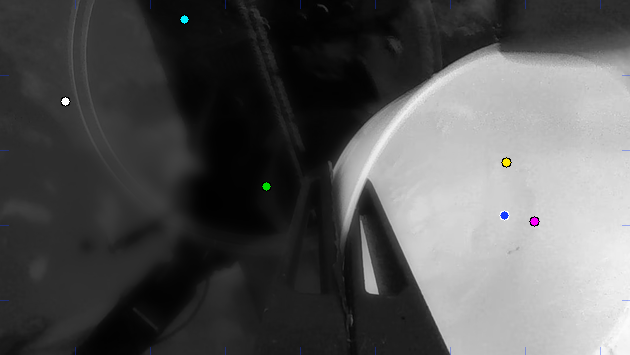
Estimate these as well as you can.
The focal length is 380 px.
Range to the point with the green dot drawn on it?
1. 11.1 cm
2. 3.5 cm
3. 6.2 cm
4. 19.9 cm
4

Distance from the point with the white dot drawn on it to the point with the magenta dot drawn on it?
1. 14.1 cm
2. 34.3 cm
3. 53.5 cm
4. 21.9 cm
4

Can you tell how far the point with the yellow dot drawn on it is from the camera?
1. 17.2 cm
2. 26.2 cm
1

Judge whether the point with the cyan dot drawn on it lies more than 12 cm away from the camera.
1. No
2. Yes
2

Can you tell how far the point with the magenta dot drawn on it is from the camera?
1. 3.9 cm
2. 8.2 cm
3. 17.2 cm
3

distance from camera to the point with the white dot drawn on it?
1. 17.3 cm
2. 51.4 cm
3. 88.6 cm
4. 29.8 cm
1

